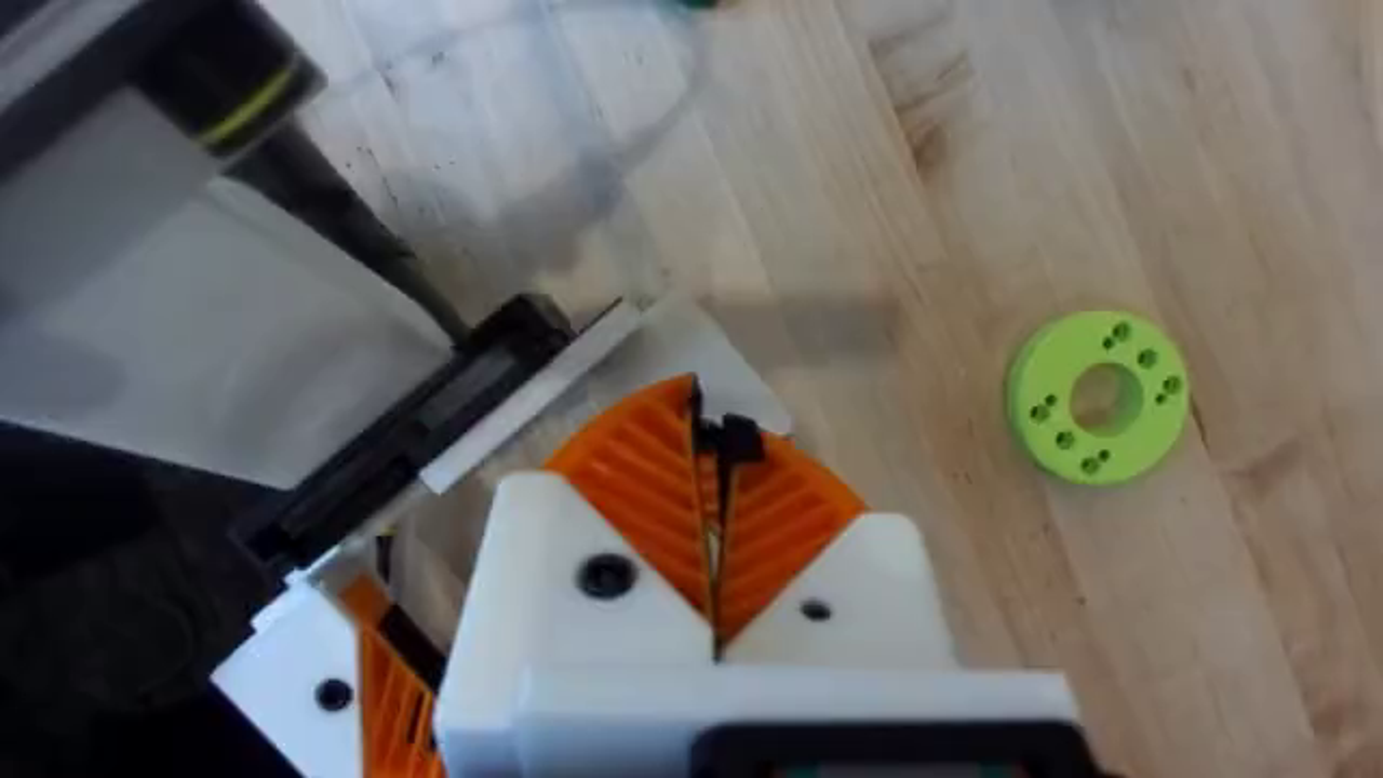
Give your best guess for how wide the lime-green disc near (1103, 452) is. Approx. 9.0 cm
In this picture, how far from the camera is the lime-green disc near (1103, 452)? Approx. 40.1 cm
